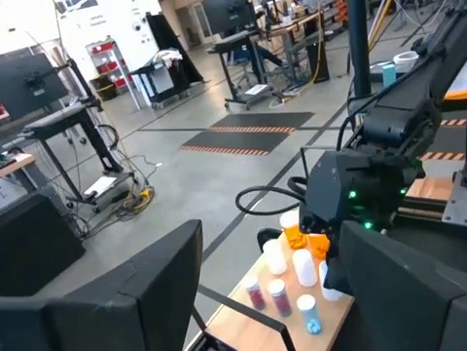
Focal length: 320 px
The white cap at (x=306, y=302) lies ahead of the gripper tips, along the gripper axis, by 26 cm.
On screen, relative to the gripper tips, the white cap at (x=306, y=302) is lower.
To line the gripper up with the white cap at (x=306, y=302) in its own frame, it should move 8 cm to the right and 26 cm down.
